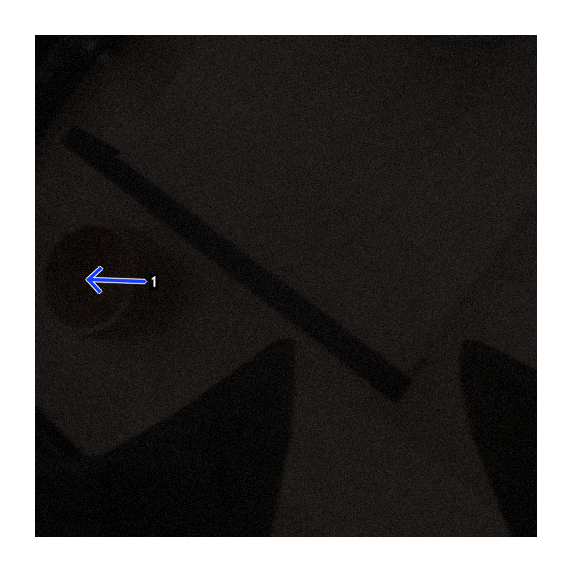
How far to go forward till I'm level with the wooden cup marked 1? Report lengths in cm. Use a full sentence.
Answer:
The forward offset of the wooden cup marked 1 from the gripper's fingertips along the tool axis is 26.5 centimeters.
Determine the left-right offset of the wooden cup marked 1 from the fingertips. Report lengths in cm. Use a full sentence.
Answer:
The left-right offset of the wooden cup marked 1 with respect to the end effector is 22.8 centimeters to the left.
